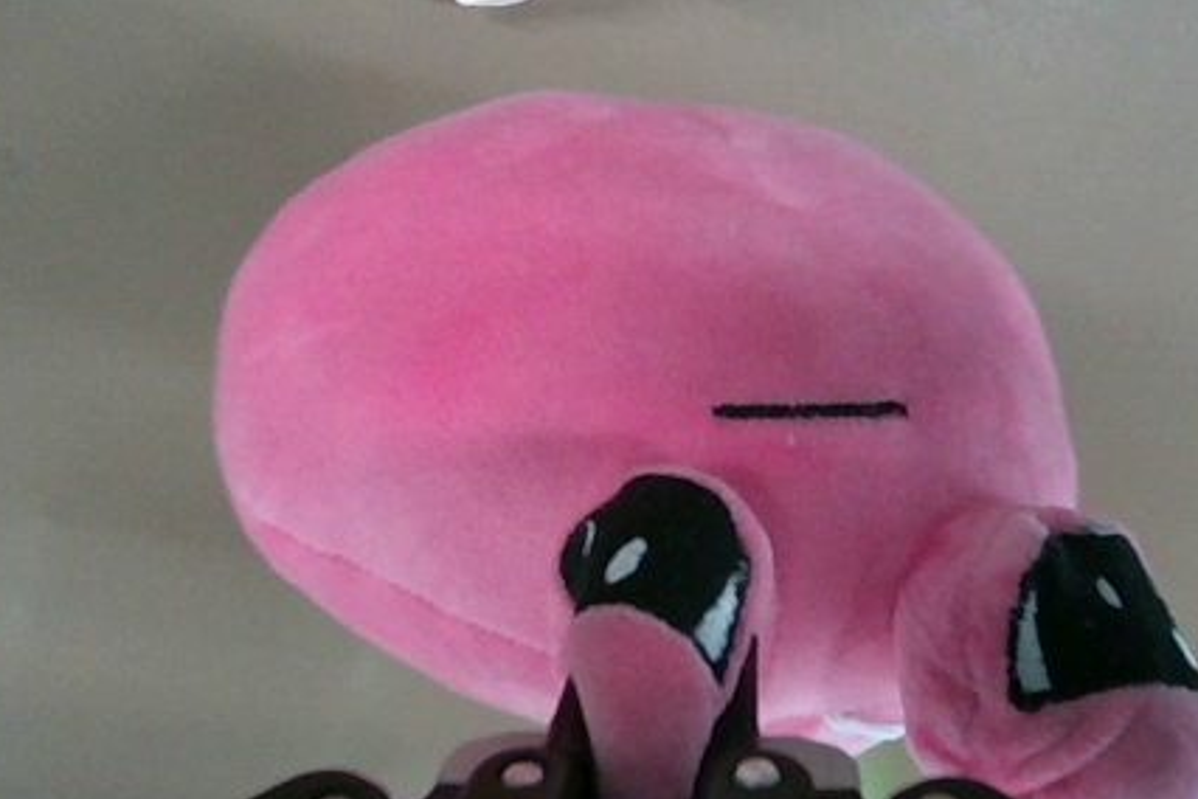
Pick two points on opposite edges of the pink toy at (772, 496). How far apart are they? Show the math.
Real size: about 12.8 cm
Edge pixels: (418, 666), (1049, 364)
Apparent size = sqrt((1049 - 418)^2 + (666 - 364)^2) = 700 px
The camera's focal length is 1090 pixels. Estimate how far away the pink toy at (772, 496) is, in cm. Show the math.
Depth = focal length * real size / apparent size = 1090 * 12.8 / 700 = 19.9 cm
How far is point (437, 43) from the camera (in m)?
0.484
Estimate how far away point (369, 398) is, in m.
0.193
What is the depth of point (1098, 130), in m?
0.569
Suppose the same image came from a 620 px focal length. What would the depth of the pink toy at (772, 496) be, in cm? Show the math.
Depth = focal length * real size / apparent size = 620 * 12.8 / 700 = 11.3 cm
